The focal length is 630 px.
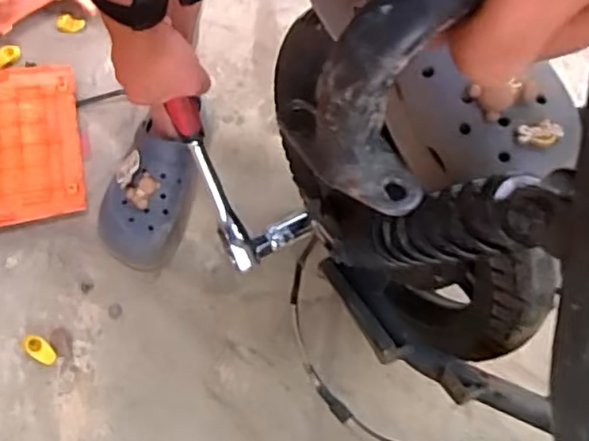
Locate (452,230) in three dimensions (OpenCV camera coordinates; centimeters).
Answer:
(9.1, 0.5, 39.6)

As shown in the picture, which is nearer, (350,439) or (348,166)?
(348,166)

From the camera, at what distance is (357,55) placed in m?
0.17

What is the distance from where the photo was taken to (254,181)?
877 mm

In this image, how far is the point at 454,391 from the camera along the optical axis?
0.53 m

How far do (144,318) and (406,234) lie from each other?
438 millimetres

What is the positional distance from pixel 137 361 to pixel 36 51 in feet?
1.67

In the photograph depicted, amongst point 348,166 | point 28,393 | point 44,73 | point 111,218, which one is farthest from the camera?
point 44,73

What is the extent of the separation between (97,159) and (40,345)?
0.27m

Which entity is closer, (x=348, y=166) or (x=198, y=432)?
(x=348, y=166)

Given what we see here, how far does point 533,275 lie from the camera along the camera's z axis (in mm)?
526

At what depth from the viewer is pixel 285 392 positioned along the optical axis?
76.4 cm

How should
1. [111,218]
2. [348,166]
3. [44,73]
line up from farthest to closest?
[44,73] → [111,218] → [348,166]

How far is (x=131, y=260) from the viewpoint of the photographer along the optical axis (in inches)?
30.18

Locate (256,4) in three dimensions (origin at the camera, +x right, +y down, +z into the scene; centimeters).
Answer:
(-6.3, -35.2, 101.1)

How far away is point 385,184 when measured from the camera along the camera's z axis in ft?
0.67

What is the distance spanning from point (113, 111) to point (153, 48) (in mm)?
448

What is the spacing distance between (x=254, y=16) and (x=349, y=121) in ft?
2.89

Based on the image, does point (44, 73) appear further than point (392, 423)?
Yes

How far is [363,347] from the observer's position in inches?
31.97

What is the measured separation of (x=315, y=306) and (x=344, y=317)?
3.8 cm

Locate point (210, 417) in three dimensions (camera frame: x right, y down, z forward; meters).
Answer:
(-0.100, 0.231, 0.734)

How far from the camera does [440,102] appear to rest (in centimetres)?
44.7
